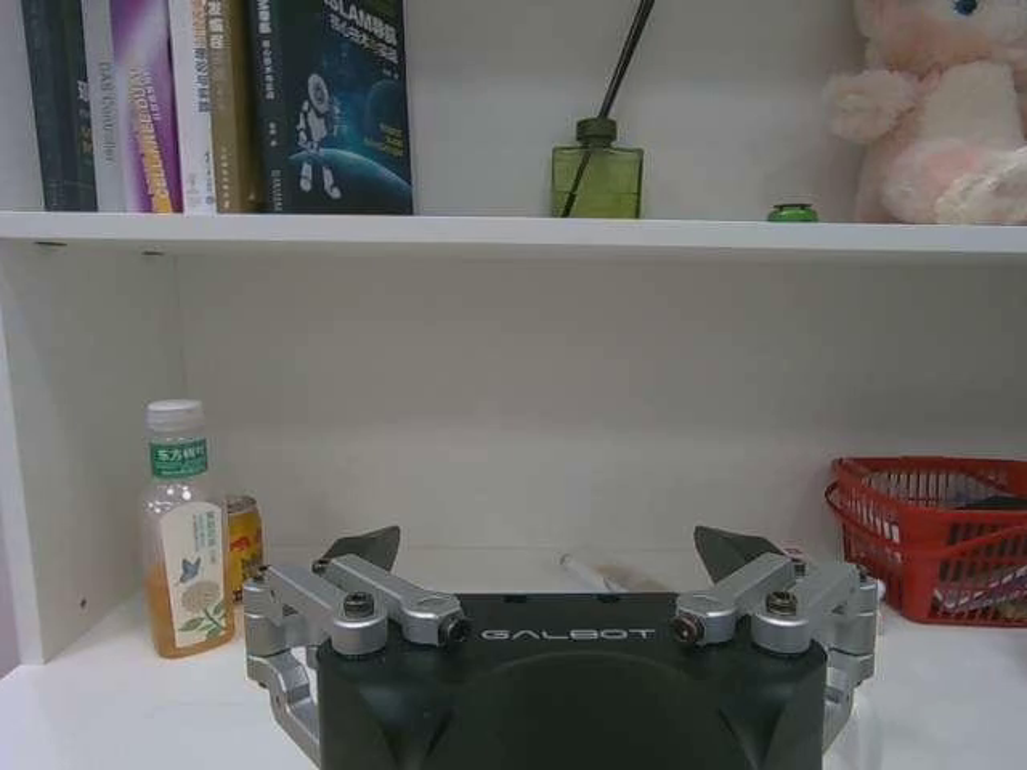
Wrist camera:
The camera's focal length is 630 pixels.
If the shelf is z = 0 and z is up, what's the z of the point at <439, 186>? 38.7 cm.
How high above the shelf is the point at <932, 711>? 0.0 cm.
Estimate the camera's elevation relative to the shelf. 29.1 cm.
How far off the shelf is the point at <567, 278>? 29.7 cm.
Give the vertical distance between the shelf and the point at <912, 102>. 45.2 cm.
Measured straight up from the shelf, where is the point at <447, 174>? 39.9 cm.
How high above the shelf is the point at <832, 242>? 32.3 cm.
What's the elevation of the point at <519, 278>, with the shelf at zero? 29.6 cm.
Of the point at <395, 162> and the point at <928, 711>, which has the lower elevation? The point at <928, 711>.
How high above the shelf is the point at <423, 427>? 13.6 cm.
